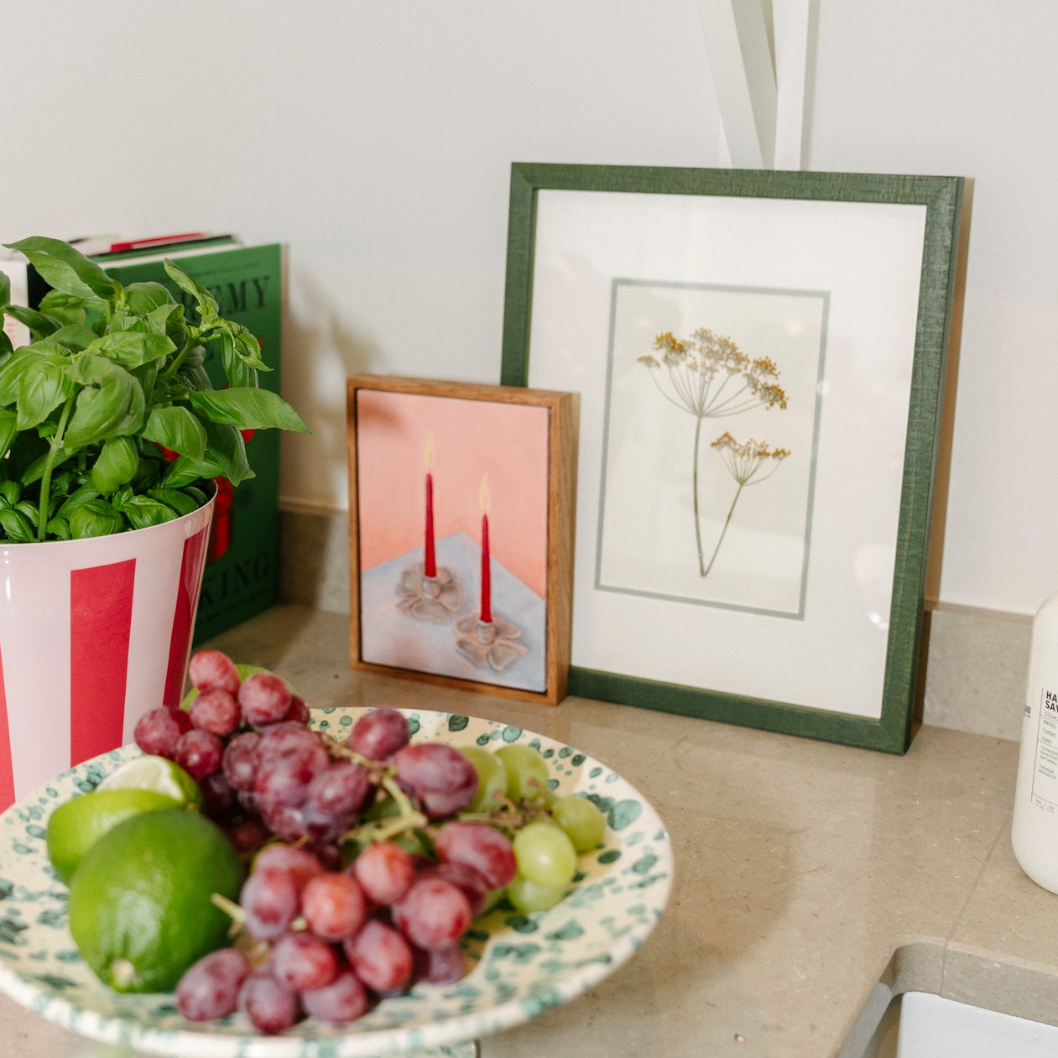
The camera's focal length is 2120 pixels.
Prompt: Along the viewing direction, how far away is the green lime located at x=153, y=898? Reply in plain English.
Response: Around 82.3 centimeters.

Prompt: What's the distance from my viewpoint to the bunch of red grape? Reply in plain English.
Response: 85.4 centimeters from the camera.

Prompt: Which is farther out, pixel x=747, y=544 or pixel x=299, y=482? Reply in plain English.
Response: Pixel x=299, y=482 sits farther back.

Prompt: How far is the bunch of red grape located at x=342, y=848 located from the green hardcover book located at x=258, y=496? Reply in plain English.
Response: Approximately 57.8 centimeters.

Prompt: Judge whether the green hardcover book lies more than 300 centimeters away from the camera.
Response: no

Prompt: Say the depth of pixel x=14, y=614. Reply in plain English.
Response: 102.7 centimeters, roughly.

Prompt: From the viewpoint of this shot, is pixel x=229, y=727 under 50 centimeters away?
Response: no

